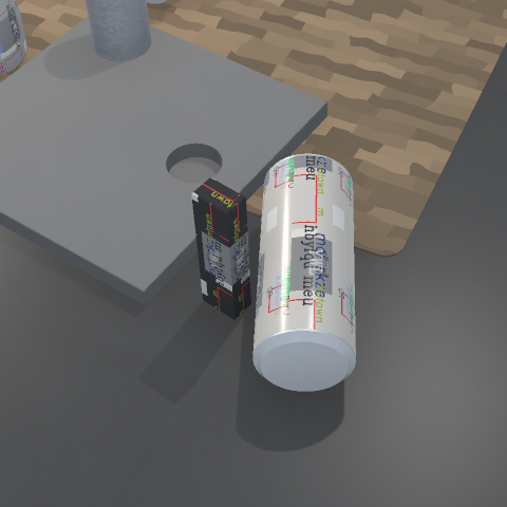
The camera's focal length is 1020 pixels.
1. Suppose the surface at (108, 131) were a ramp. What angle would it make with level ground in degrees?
0
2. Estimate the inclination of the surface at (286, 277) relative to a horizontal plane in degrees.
22
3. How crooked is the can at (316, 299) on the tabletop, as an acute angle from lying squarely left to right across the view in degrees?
87
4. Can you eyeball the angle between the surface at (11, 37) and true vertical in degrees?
0
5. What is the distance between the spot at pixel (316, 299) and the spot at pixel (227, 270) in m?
0.056
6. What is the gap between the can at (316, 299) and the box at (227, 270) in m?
0.005
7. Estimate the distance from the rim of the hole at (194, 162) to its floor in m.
0.012
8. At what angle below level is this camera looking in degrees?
49
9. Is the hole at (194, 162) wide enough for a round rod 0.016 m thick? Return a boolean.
true
